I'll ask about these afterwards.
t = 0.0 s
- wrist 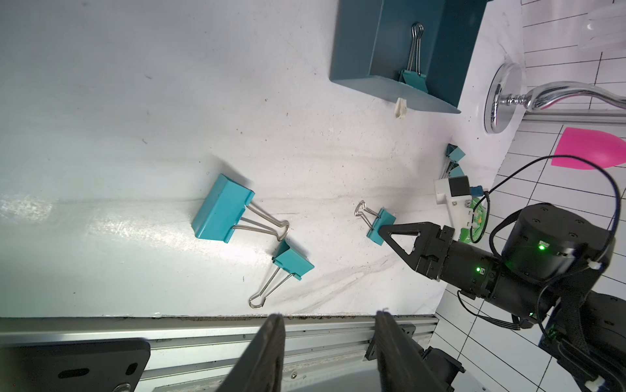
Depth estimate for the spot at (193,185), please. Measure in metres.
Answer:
0.188 m.
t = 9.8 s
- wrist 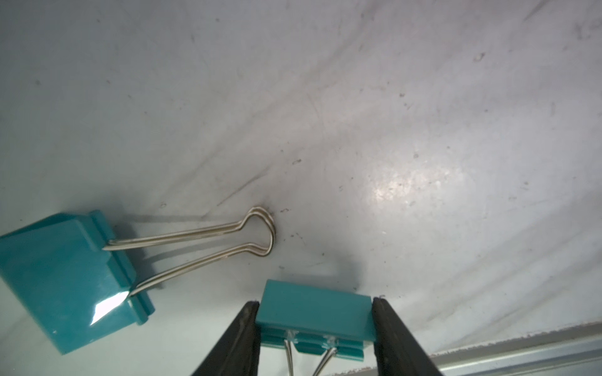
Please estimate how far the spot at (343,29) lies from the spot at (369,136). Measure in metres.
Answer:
0.034 m.
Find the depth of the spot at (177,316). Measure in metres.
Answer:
0.110 m.
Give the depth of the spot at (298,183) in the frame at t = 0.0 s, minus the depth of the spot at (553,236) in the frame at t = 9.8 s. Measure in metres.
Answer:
0.158 m.
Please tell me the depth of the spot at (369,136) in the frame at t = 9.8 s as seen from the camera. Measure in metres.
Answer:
0.081 m.
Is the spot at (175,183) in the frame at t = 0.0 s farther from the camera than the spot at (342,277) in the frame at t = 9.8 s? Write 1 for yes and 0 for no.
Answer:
1
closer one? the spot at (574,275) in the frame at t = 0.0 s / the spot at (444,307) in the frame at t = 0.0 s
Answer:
The spot at (574,275) in the frame at t = 0.0 s.
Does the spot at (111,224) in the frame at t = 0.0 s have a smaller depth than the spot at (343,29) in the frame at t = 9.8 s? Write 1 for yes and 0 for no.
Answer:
0
